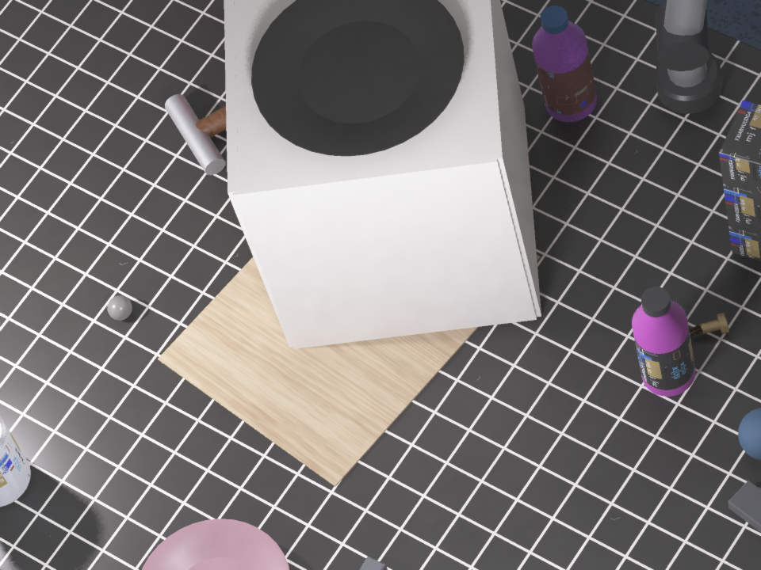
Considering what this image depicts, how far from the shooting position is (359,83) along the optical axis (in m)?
3.134

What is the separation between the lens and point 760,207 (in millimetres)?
3232

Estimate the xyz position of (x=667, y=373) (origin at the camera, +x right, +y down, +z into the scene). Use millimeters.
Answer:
(308, 95, 3223)

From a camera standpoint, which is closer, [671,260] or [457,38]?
[457,38]

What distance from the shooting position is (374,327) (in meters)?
3.341

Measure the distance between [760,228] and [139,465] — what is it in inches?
28.90

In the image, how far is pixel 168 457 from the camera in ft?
10.941

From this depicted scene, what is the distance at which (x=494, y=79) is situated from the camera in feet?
10.212

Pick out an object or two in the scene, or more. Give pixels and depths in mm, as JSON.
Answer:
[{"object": "bottle", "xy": [564, 66], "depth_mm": 3373}, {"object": "plate", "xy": [357, 73], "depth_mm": 3141}]

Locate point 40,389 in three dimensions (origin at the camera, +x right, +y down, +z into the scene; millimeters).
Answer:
(-386, 119, 3407)

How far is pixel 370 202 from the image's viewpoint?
10.230 ft

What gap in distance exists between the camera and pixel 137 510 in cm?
330.8

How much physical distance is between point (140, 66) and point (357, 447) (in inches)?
23.74

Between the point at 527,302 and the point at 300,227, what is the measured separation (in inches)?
11.86

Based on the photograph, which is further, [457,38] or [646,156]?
[646,156]

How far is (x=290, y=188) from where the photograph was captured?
10.136ft

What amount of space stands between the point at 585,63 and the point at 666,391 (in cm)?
39.8
